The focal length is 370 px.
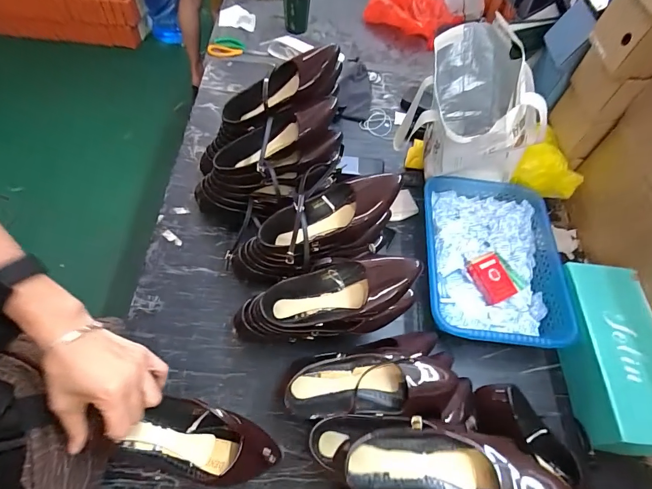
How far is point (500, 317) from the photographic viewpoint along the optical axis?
65.7 centimetres

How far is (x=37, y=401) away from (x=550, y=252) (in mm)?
800

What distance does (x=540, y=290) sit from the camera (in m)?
0.687

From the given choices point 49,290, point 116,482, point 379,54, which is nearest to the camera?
point 49,290

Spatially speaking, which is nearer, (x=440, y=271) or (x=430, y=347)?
(x=430, y=347)

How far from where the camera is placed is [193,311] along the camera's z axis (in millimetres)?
649

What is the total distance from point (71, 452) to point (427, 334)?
1.571 feet

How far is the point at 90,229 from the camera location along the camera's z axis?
81.33 inches

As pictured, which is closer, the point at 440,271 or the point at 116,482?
the point at 116,482

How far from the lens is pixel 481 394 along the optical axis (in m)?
0.553

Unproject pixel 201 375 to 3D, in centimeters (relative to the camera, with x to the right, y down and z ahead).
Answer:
(-19.9, 21.0, 59.7)

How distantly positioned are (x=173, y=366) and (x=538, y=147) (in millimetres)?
791

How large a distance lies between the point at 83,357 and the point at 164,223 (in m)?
0.427

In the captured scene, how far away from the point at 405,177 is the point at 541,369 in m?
0.454

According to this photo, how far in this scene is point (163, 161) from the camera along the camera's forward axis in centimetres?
196.6

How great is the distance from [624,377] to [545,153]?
42.7 centimetres

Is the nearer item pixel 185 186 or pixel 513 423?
pixel 513 423

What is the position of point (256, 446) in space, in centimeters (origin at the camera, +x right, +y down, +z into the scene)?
(-8.7, 25.2, 46.4)

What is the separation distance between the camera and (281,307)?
0.588 metres

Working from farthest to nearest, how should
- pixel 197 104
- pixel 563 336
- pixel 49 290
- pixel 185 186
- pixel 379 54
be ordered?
pixel 379 54 > pixel 197 104 > pixel 185 186 > pixel 563 336 > pixel 49 290

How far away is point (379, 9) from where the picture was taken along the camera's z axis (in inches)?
45.26

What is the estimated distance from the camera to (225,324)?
640 millimetres

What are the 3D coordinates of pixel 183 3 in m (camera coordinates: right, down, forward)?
(-0.707, -1.199, 1.853)
